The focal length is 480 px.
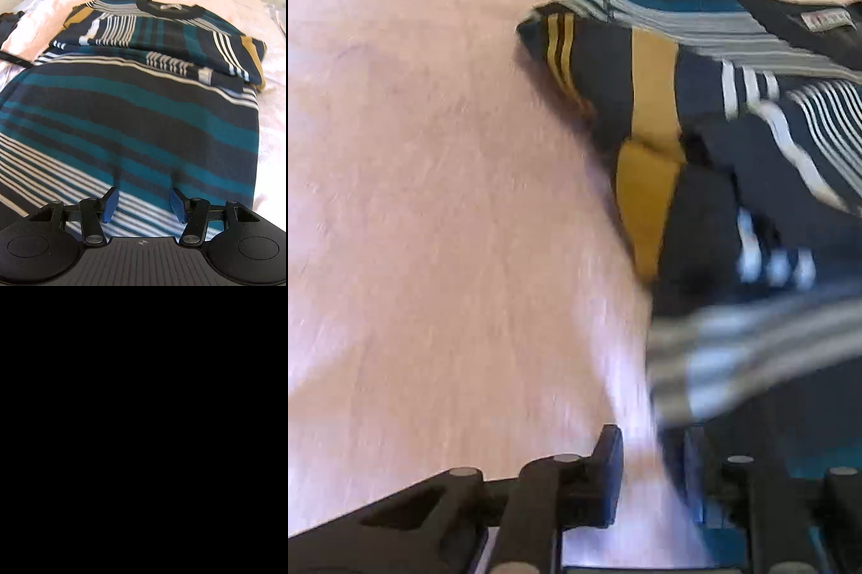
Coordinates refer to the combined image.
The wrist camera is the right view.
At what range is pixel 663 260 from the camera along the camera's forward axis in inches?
7.56

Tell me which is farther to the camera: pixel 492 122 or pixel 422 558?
pixel 492 122

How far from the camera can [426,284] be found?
7.72 inches

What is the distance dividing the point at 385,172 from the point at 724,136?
16.7 cm

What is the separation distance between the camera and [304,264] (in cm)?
19.8

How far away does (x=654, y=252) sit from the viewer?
0.195m

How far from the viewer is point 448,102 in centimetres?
24.4

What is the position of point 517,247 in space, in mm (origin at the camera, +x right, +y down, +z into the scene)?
(-25, -17, 205)

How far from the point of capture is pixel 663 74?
22.9 cm

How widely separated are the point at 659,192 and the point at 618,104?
0.181 ft

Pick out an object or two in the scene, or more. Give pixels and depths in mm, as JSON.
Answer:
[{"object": "dark collar", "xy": [855, 35], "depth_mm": 300}, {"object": "pink bedsheet", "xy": [377, 204], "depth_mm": 214}]

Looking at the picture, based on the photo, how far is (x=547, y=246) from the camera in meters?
0.205

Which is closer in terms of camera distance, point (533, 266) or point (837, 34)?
point (533, 266)

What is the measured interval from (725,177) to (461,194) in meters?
0.121

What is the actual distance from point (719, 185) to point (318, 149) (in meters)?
0.210

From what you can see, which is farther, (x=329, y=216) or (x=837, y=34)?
(x=837, y=34)

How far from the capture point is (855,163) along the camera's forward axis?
21.9 centimetres

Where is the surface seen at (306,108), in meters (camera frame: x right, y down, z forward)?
(-0.168, -0.111, 0.238)
